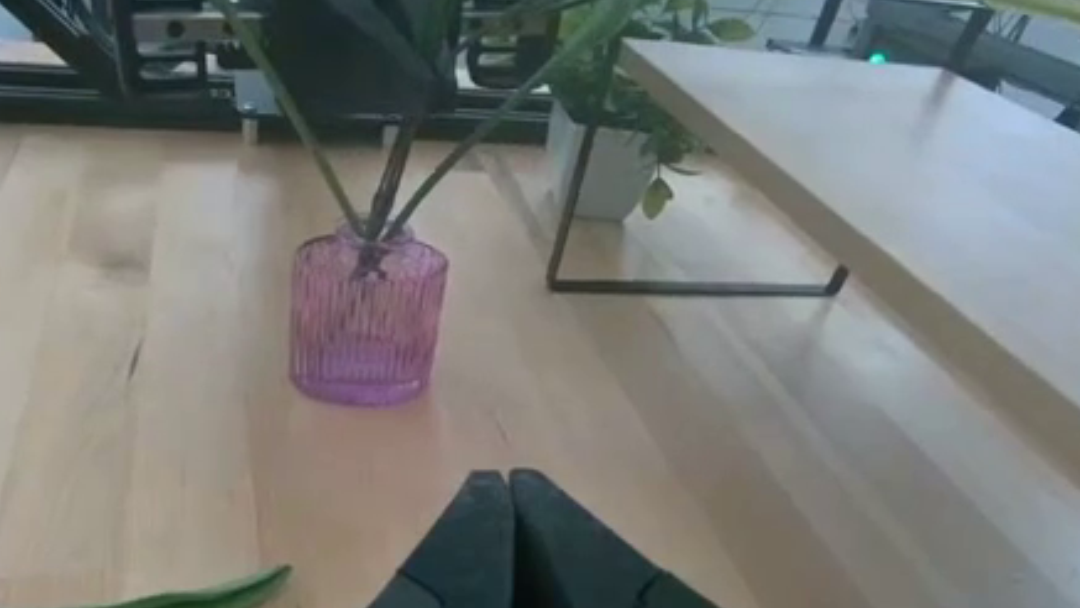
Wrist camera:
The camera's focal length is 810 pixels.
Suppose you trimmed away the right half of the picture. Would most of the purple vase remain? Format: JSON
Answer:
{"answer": "yes"}
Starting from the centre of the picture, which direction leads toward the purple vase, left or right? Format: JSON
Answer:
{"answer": "left"}
